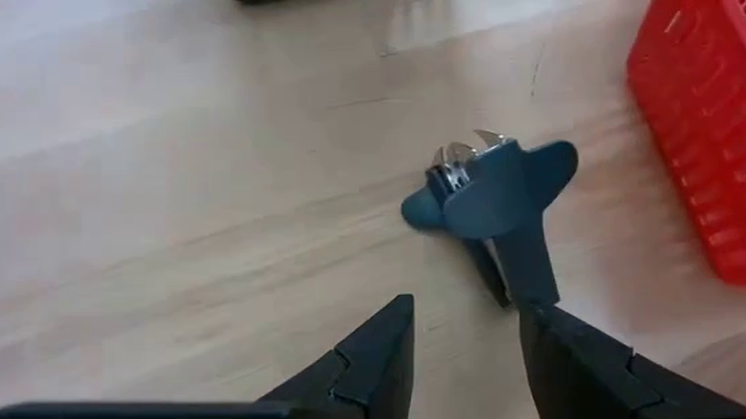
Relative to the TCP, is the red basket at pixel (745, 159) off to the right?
Yes.
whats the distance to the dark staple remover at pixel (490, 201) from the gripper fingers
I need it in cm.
Estimated at 3.0 cm.
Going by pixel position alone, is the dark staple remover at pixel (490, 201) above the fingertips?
Yes.
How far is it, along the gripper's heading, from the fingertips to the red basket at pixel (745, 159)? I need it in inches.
Approx. 0.7 in.
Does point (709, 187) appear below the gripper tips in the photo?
No.
